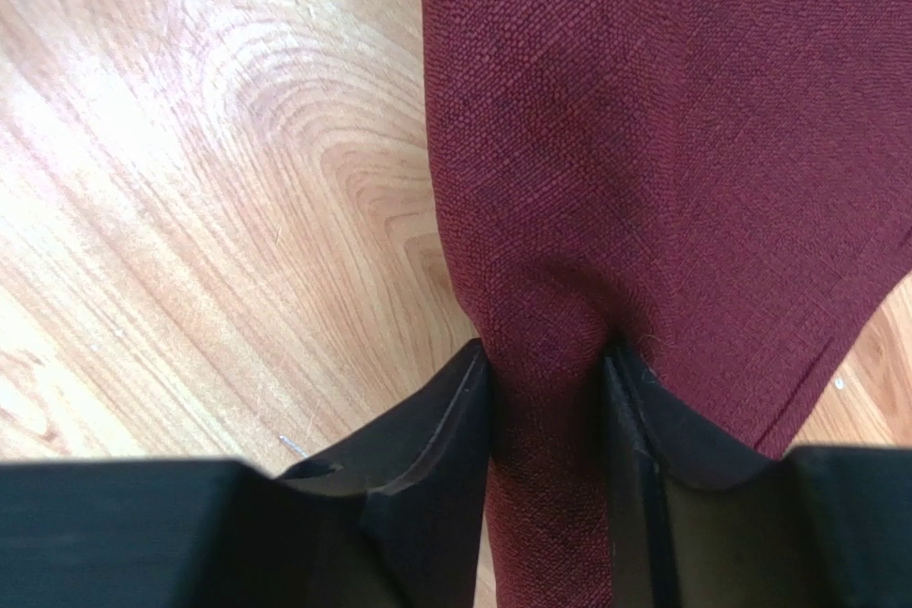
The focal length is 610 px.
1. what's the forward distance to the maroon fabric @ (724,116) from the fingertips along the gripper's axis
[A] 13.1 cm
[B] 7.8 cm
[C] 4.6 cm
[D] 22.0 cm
C
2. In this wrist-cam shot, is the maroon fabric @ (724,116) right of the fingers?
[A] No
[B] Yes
B
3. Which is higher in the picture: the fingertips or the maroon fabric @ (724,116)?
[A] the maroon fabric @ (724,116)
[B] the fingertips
A
